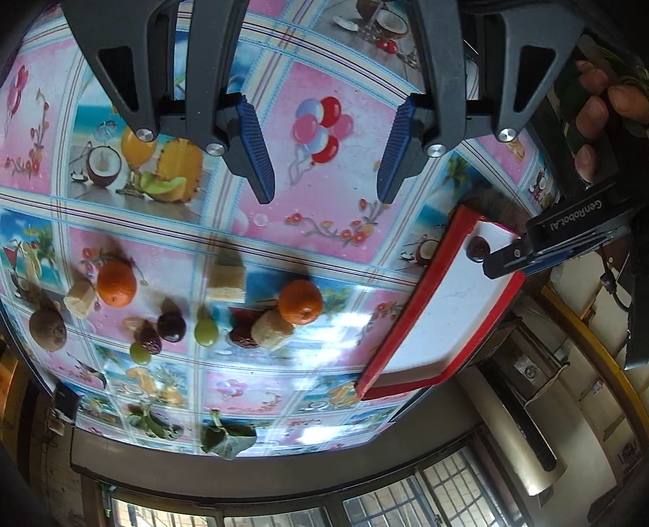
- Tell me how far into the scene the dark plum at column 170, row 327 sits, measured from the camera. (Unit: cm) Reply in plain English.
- Close to 17.6 centimetres.
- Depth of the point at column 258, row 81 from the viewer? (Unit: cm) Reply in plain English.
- Looks like 11.8 centimetres.
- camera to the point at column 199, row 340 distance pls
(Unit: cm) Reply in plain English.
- I'd estimate 18.8 centimetres.
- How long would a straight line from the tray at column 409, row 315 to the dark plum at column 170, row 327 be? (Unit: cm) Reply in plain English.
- Around 23.3 centimetres.
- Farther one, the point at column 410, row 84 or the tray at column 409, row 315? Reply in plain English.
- My answer is the tray at column 409, row 315.
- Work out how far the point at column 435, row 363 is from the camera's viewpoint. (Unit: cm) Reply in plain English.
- 39.3 centimetres from the camera.
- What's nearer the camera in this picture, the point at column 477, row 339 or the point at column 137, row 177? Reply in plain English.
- The closer one is the point at column 137, row 177.
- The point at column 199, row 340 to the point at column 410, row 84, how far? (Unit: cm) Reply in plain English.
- I'd say 26.4 centimetres.
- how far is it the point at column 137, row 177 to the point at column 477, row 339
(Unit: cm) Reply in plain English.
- Somewhere around 48.8 centimetres.
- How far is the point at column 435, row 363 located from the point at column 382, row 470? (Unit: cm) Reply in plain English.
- About 120.1 centimetres apart.
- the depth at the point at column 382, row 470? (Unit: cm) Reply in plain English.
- It's roughly 102.2 centimetres from the lens.
